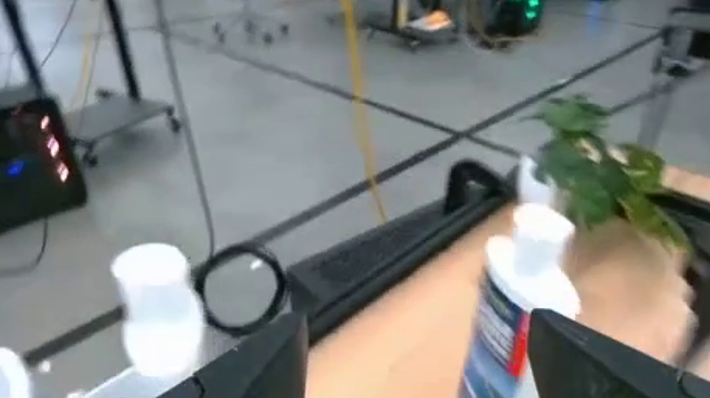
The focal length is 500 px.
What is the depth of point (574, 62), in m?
4.071
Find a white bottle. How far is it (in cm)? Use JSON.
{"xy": [527, 285], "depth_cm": 25.2}
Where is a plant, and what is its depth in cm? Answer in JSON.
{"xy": [606, 177], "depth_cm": 48.6}
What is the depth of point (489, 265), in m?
0.276
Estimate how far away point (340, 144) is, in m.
2.804
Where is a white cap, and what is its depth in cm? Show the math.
Position in the image: (541, 233)
Edges: (544, 206), (544, 267)
Size in the image = 267 − 206 = 61 px
Physical size ≈ 3.0 cm
Depth = focal length × physical size ÷ size in the image = 500 × 3.0 ÷ 61 = 24.6 cm
